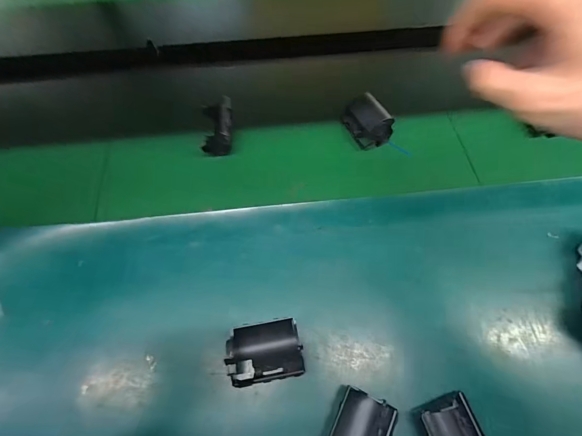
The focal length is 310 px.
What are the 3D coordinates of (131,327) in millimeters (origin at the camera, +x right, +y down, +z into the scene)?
(-176, 121, 345)

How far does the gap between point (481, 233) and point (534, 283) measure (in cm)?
7.6

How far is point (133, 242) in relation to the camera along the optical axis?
1.194 feet

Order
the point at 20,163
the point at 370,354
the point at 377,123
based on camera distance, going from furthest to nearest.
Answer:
the point at 20,163
the point at 377,123
the point at 370,354

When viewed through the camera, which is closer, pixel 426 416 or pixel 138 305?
pixel 426 416

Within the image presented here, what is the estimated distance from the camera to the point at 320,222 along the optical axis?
0.383 meters

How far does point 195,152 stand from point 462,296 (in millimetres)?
408

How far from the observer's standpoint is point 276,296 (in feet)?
1.148

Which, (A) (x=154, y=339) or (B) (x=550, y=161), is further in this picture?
(B) (x=550, y=161)

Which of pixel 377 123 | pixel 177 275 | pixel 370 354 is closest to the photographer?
pixel 370 354

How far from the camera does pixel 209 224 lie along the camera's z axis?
0.381 metres

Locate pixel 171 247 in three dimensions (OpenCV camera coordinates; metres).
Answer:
(-0.142, 0.035, 0.370)

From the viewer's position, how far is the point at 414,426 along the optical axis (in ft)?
0.955

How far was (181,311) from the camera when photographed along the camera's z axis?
1.127 ft

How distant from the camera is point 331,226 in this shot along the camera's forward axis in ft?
1.249

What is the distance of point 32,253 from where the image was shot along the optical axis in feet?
1.145

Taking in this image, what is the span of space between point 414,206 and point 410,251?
57 mm

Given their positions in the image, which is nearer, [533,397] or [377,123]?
[533,397]

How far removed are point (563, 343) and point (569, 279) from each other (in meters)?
0.073

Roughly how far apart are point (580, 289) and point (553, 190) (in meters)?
0.121

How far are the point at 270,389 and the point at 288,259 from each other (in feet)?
0.444

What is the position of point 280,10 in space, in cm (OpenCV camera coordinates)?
(-2.7, -55.8, 84.0)

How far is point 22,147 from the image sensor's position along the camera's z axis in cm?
57.0
